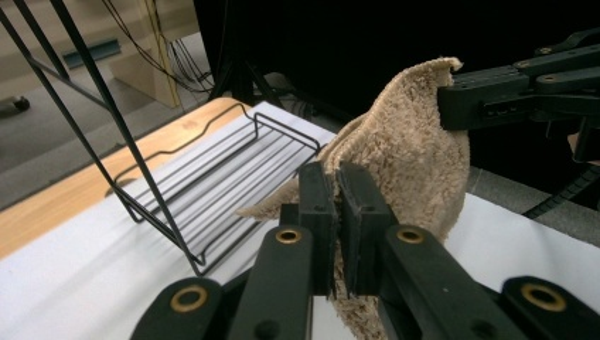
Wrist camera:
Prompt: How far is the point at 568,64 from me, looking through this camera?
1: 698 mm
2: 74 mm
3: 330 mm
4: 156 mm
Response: 4: 156 mm

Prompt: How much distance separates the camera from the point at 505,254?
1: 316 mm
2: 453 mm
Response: 1: 316 mm

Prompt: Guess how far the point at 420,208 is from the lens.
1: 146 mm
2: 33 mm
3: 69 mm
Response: 1: 146 mm

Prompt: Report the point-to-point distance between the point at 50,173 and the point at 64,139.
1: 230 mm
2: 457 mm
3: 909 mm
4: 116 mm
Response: 1: 230 mm

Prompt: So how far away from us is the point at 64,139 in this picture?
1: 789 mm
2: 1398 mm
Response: 2: 1398 mm

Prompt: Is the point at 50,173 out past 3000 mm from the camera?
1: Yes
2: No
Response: 2: No

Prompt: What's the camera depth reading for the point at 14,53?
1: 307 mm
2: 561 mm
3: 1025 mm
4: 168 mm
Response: 3: 1025 mm

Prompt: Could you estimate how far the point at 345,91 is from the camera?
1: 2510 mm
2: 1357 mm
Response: 2: 1357 mm

